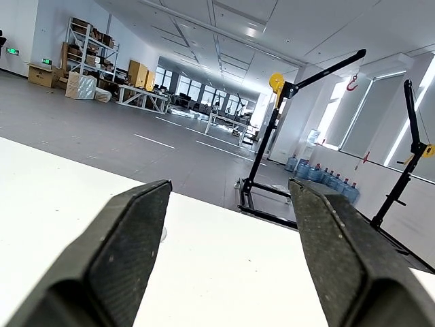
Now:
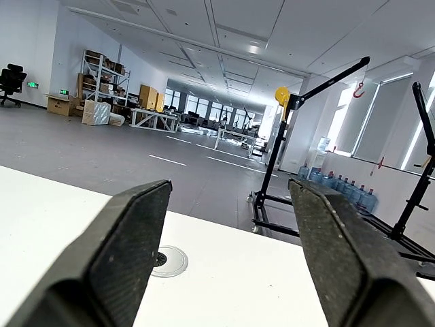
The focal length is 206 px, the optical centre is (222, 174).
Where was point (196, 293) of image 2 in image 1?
[172, 266]
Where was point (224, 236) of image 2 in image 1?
[207, 214]
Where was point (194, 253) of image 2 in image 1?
[174, 227]
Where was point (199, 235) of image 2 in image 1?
[181, 211]
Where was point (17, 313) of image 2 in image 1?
on the gripper
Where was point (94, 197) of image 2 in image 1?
[68, 165]
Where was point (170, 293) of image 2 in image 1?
hidden
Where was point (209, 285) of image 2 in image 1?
[187, 259]
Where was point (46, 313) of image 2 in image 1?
on the gripper
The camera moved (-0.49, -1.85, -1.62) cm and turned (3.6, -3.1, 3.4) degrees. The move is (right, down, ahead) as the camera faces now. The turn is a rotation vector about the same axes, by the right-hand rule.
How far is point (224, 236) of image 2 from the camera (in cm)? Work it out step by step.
Same point in image 1: (207, 214)
Lens distortion: small
With the camera's turn undone = (207, 214) rotated by (-3.6, 3.1, -3.4) degrees = (221, 228)
Parallax in y = 228 - 236 = -8 px, too small to triangulate
Depth: about 34.5 cm
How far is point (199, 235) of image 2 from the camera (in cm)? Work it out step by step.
Same point in image 1: (181, 211)
Lens distortion: small
With the camera's turn undone = (181, 211) rotated by (-3.6, 3.1, -3.4) degrees = (195, 226)
Parallax in y = 226 - 235 = -9 px, too small to triangulate
Depth: about 33.1 cm
